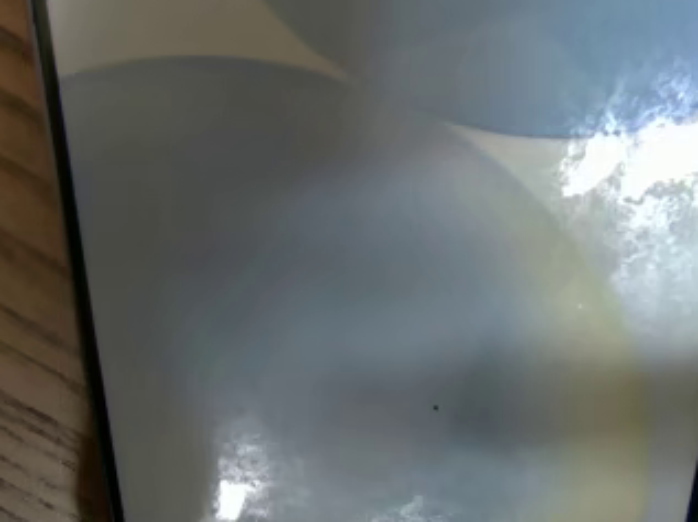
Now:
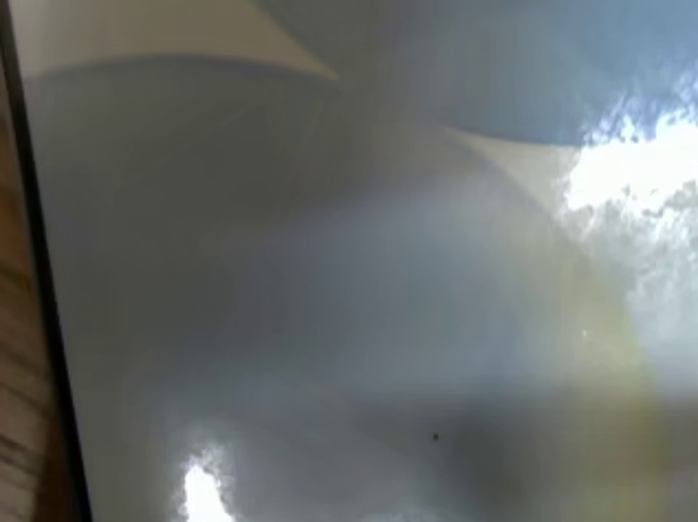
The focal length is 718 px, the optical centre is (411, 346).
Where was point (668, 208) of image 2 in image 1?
[648, 196]
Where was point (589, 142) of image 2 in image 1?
[575, 135]
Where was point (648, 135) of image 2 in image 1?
[629, 129]
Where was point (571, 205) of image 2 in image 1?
[559, 193]
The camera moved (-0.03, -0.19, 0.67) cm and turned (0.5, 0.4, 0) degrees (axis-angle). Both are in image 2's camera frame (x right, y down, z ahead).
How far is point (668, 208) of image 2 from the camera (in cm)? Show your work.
Same point in image 1: (648, 196)
Lens distortion: small
With the camera's turn undone = (648, 196) rotated by (-0.5, -0.4, 0) degrees = (642, 203)
Disparity in x = 642 − 668 = -26 px
Pixels from centre = 642 − 411 = 231 px
Depth = (focal length × move right − pixels from centre × move ahead) / disparity = (718 × (-0.03) − 231 × 0.67) / (-26) = (-21.54 − 154.77) / (-26) = -176.31 / (-26) = 6.8 cm
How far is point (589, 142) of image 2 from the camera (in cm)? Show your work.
Same point in image 1: (575, 135)
Lens distortion: small
With the camera's turn undone = (575, 135) rotated by (-0.5, -0.4, 0) degrees = (569, 142)
Disparity in x = 569 − 589 = -20 px
Pixels from centre = 569 − 411 = 158 px
Depth = (focal length × move right − pixels from centre × move ahead) / disparity = (718 × (-0.03) − 158 × 0.67) / (-20) = (-21.54 − 105.86) / (-20) = -127.4 / (-20) = 6.4 cm
